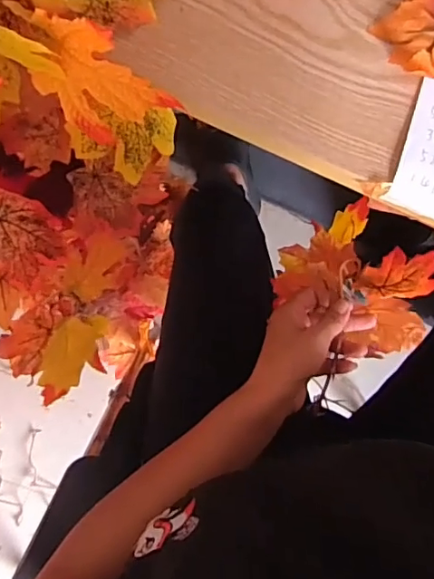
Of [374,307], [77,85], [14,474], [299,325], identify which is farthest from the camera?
[14,474]

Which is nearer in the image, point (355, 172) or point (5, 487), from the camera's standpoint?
point (355, 172)

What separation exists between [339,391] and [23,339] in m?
0.81

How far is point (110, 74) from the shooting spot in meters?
0.29

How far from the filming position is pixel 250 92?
36.6cm

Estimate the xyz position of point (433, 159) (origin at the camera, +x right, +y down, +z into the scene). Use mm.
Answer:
(159, -96, 375)

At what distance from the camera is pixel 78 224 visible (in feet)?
1.57

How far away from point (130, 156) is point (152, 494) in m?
0.25

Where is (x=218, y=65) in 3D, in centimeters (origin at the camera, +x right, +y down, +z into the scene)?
(0.1, -15.7, 36.4)

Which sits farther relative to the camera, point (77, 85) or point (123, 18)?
point (123, 18)

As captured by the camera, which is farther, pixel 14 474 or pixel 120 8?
pixel 14 474

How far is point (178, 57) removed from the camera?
36.3cm

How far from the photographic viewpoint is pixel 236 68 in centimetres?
36.4

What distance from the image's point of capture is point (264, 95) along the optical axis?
0.37 meters

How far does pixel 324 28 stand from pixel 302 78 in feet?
0.13

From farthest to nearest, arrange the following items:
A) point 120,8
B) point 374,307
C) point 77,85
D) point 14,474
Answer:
point 14,474, point 374,307, point 120,8, point 77,85

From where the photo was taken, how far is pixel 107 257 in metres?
0.56

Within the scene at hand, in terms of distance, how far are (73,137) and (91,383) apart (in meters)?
0.87

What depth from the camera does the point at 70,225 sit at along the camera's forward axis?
0.48 m

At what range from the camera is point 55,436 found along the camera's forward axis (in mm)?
1113

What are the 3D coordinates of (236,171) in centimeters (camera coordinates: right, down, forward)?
(3.6, -22.1, 97.6)

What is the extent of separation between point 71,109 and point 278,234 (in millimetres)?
891

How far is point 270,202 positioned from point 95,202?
69.8 cm
